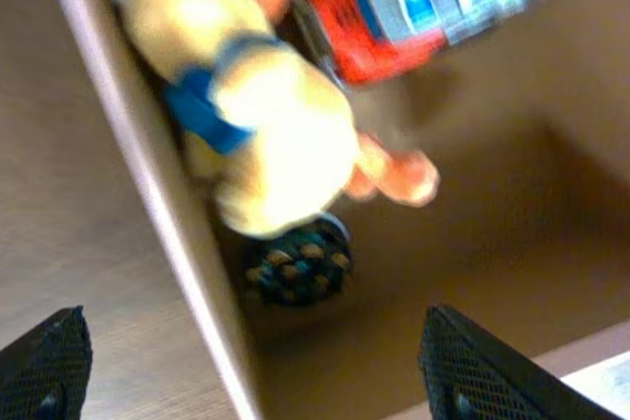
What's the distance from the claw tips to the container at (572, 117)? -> The distance separating the container from the fingertips is 214 mm.
